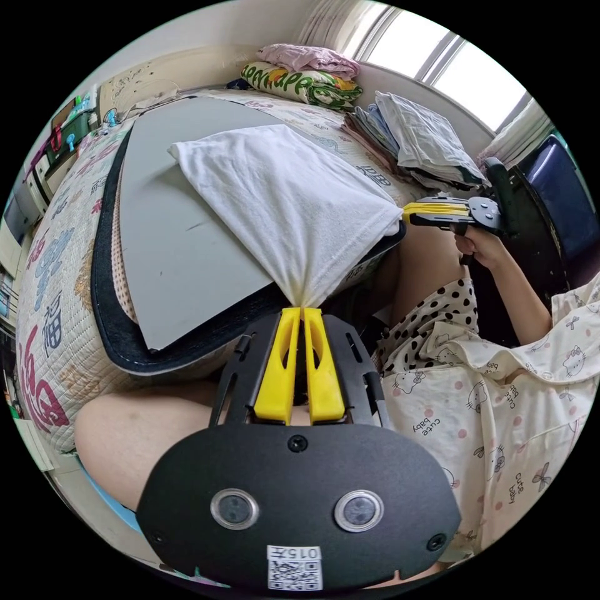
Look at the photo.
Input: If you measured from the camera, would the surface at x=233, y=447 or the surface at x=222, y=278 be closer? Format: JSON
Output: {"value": "surface at x=233, y=447"}
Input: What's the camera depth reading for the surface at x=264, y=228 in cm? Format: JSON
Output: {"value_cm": 18.7}
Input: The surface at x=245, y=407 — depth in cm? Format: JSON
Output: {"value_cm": 6.0}
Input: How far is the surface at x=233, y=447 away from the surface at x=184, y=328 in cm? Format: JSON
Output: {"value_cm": 12.8}
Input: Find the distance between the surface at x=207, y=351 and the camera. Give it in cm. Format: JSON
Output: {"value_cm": 14.5}
